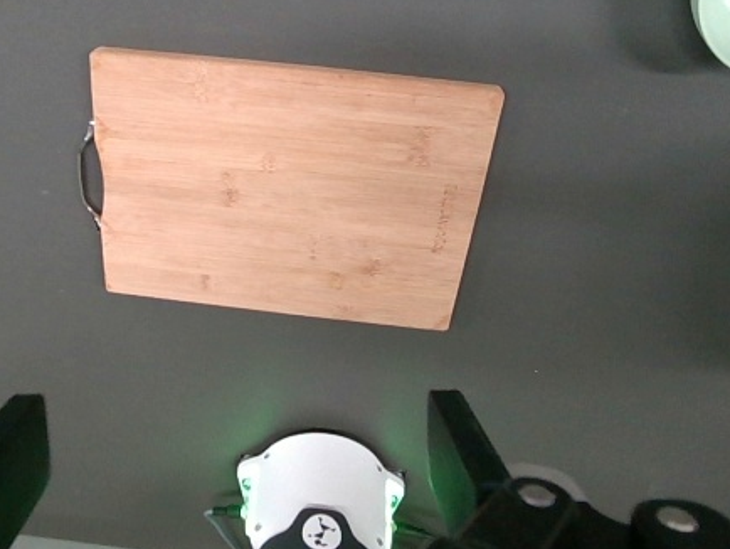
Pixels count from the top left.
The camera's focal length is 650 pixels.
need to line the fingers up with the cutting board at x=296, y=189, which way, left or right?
Right
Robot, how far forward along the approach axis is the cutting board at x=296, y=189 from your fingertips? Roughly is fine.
40 cm
